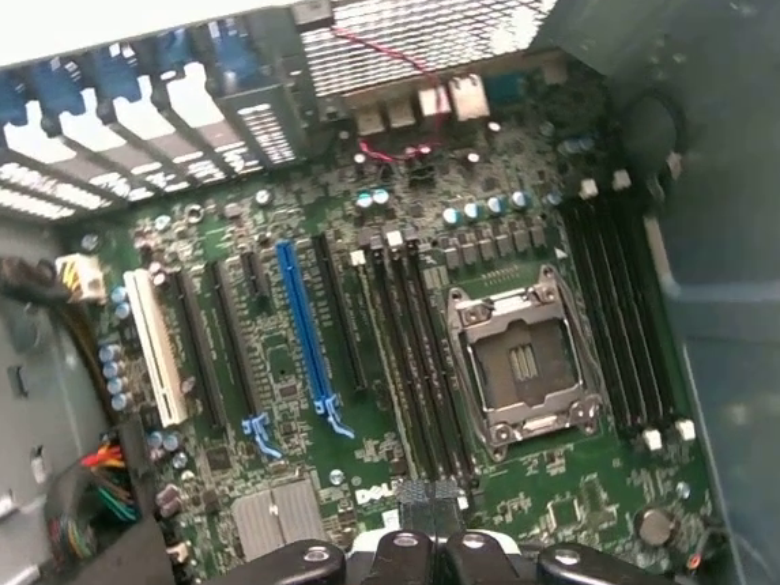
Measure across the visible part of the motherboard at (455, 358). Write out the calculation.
Real size ≈ 30.9 cm
Edge pixels: (149, 448), (659, 300)
Size in the image = √((659 - 149)² + (448 - 300)²) = 531 px
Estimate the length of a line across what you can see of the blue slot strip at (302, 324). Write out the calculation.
Real size ≈ 11.1 cm
Edge pixels: (277, 244), (338, 433)
Size in the image = √((338 - 277)² + (433 - 244)²) = 199 px
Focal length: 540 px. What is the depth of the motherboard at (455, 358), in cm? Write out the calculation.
Distance = focal length × real size / size in the image = 540 × 30.9 / 531 = 31.4 cm
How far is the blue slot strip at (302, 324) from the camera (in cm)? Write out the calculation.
Distance = focal length × real size / size in the image = 540 × 11.1 / 199 = 30.1 cm
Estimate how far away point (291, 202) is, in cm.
31.3
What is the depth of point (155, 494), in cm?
29.7
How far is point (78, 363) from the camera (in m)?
0.294
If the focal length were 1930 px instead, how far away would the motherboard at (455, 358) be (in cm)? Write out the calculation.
Distance = focal length × real size / size in the image = 1930 × 30.9 / 531 = 112.3 cm
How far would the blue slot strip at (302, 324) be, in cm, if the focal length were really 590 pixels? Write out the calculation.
Distance = focal length × real size / size in the image = 590 × 11.1 / 199 = 32.9 cm
